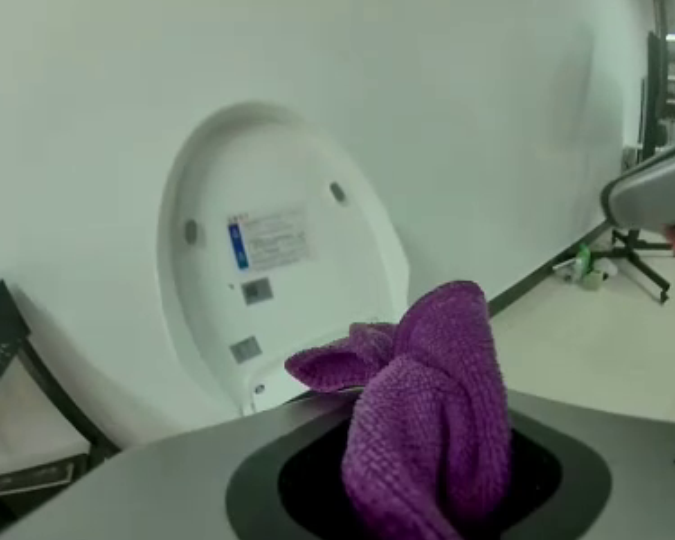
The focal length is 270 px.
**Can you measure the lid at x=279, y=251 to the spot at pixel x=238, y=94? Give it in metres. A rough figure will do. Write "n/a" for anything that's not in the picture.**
0.32m

